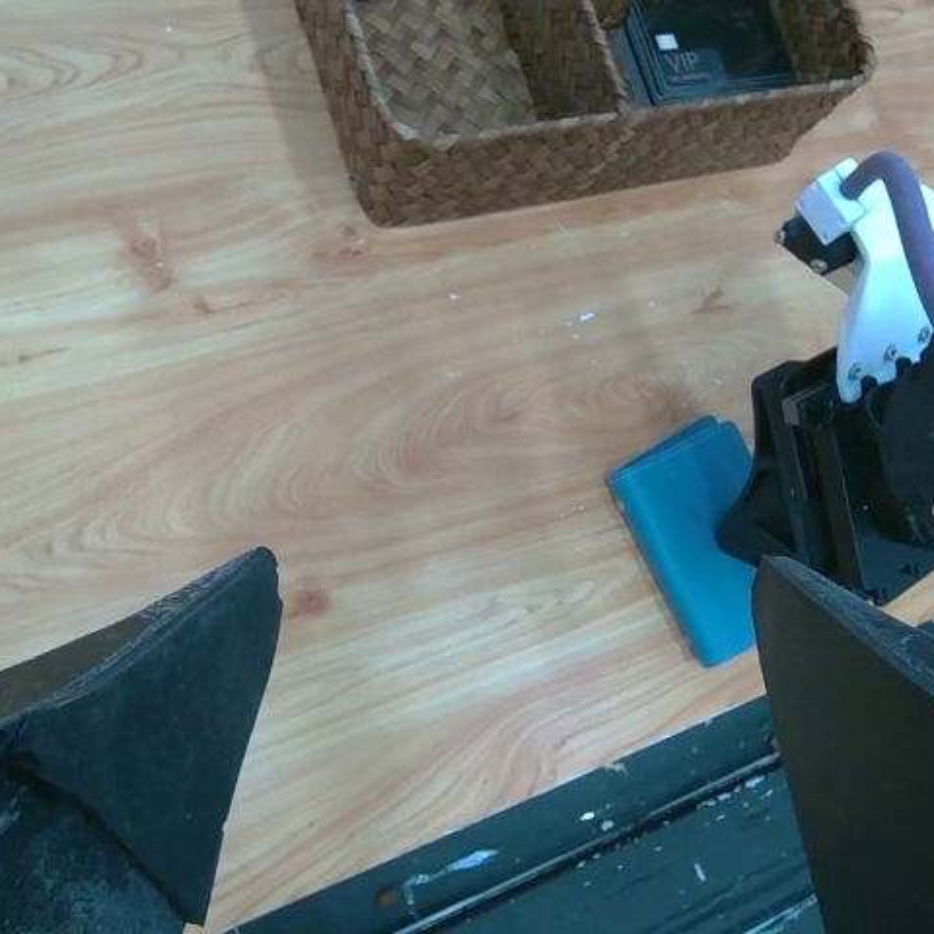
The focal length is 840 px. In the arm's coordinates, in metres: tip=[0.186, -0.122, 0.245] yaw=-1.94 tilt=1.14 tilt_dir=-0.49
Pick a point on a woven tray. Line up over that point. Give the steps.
Woven tray: pixel (448, 154)
Spot straight below the gripper: (370, 629)
Error right in the picture ≈ 0.014 m
Error up in the picture ≈ 0.194 m
Picture right, in the arm's axes = (cos(yaw), sin(yaw)) = (cos(-1.94), sin(-1.94)) = (-0.361, -0.933)
Picture up, in the arm's axes = (-sin(yaw), cos(yaw)) = (0.933, -0.361)
Move = error right × picture right + error up × picture up = 0.014 × (-0.361, -0.933) + 0.194 × (0.933, -0.361) = (0.176, -0.083) m
Goal = tip + move = (0.186, -0.122) + (0.176, -0.083) = (0.362, -0.205) m
Length of the move = √(0.176² + (-0.083)²) = 0.195 m
Lined up already (within 0.02 m)? 0.195 ≥ 0.02, so no
